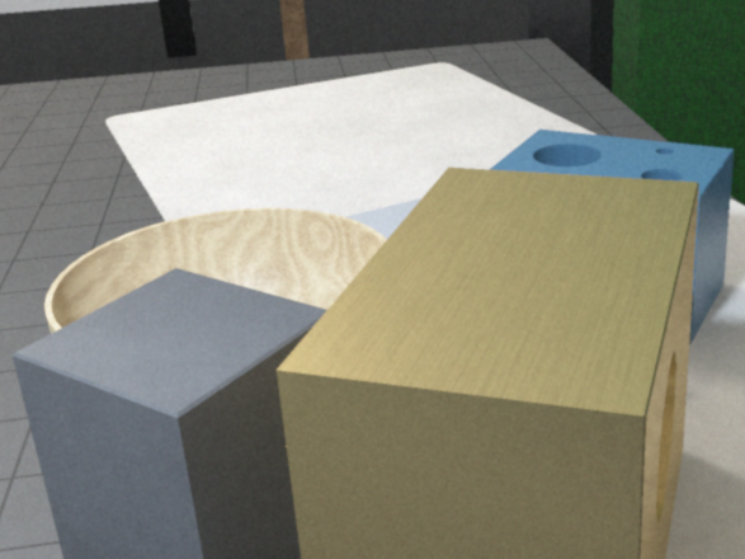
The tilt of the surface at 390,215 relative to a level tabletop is 0 degrees.
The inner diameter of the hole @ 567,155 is 29 mm.
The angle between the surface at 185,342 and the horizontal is 0 degrees.
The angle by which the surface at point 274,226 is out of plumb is 5 degrees.
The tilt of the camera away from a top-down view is 64 degrees.
